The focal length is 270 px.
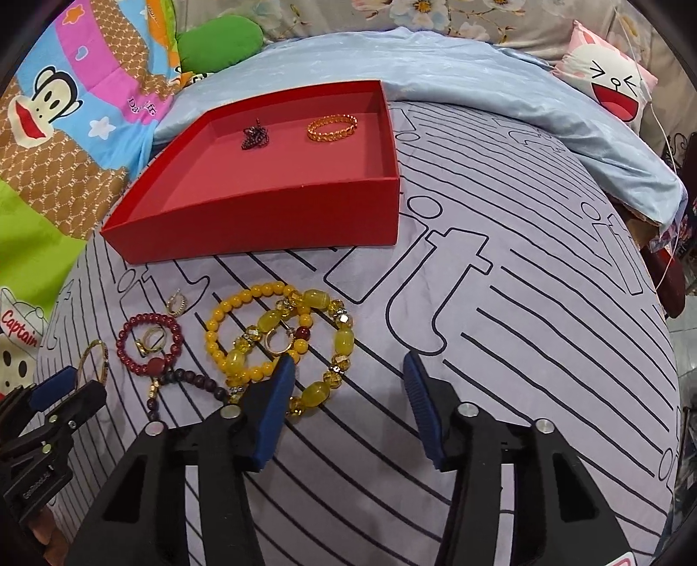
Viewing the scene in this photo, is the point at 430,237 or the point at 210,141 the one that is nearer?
the point at 430,237

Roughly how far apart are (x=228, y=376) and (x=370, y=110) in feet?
1.06

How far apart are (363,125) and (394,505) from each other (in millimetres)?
333

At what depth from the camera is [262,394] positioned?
0.09 meters

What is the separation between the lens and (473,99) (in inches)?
10.68

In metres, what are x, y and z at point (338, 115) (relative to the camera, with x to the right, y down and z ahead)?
(-0.013, -0.211, 0.271)

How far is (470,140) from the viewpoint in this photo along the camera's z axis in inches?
9.17

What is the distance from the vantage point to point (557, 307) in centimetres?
13.0

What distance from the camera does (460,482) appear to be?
2.04 inches

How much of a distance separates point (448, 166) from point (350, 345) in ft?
0.59

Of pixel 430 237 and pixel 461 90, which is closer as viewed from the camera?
pixel 430 237

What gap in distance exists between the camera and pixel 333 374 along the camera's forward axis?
0.409 ft

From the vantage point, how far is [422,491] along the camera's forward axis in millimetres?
95

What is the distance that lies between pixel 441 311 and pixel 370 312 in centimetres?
3.9

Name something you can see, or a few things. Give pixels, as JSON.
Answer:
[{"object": "yellow bead bracelet", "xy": [244, 298]}, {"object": "chunky yellow bracelet", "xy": [344, 340]}]

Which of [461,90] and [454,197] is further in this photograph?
[461,90]

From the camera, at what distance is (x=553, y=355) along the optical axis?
0.381ft

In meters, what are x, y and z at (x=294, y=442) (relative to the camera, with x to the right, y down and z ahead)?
(-0.027, 0.072, 0.114)
